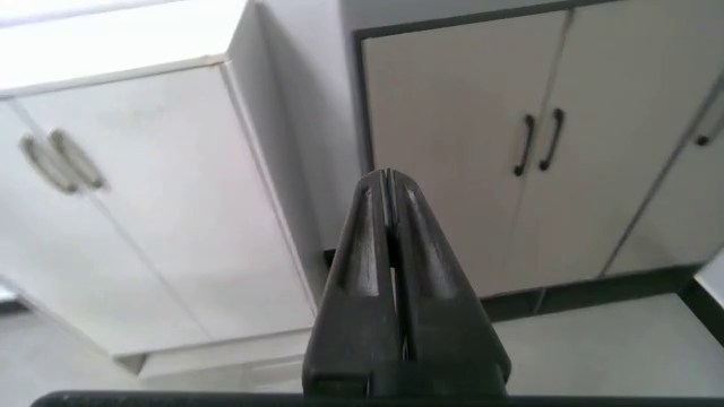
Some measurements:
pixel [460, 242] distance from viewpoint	763 mm
